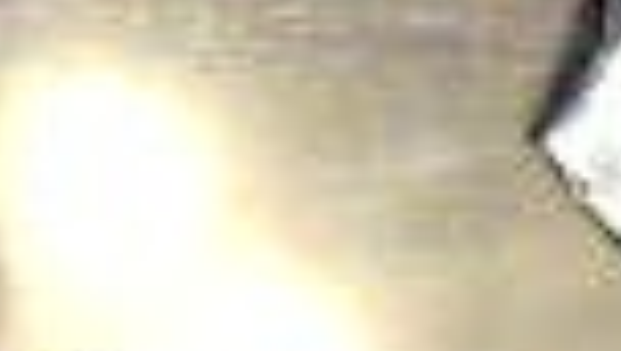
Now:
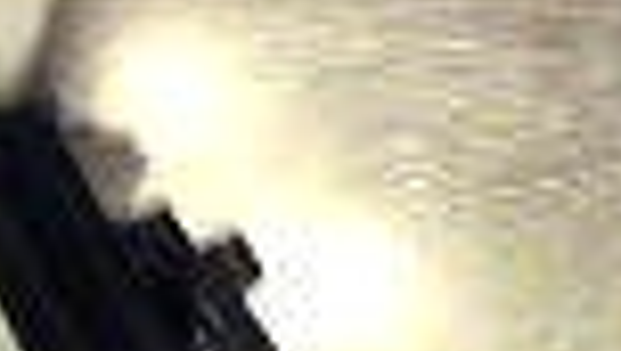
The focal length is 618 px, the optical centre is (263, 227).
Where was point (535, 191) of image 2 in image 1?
[280, 43]
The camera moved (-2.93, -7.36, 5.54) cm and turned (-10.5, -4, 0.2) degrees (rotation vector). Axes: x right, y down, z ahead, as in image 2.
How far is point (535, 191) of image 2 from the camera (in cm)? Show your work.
Match in image 1: (280, 43)
Lens distortion: too large to triangulate
Depth by eye ≈ 9.7 cm
